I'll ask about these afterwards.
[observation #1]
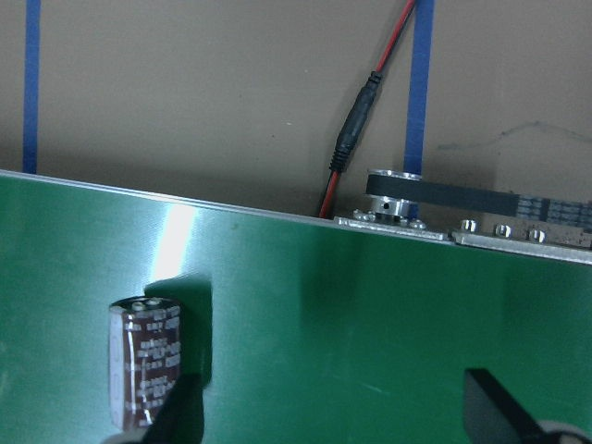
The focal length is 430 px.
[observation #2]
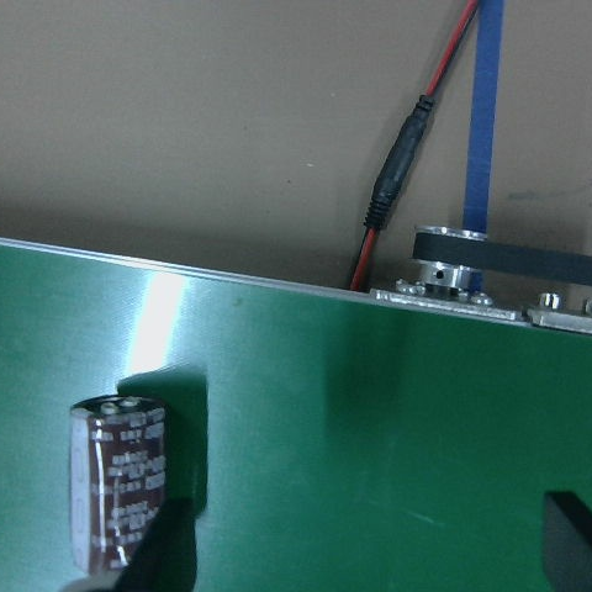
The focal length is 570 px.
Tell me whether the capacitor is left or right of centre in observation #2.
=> left
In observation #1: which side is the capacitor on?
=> left
